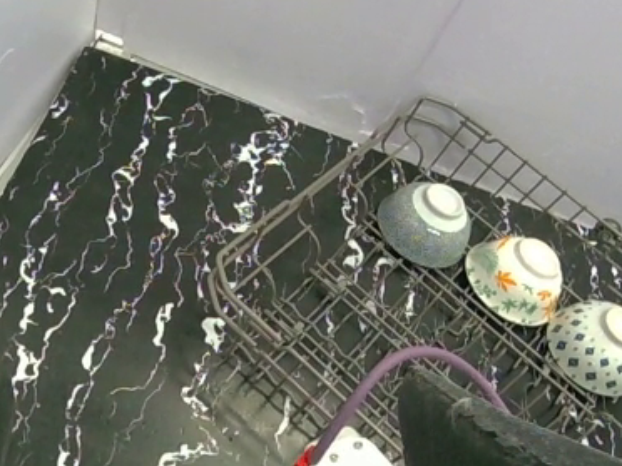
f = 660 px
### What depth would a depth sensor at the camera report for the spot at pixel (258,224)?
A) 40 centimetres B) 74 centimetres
B

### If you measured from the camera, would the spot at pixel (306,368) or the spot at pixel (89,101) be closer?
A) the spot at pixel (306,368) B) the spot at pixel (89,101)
A

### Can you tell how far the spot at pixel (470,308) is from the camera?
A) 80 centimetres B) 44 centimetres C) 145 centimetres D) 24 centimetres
A

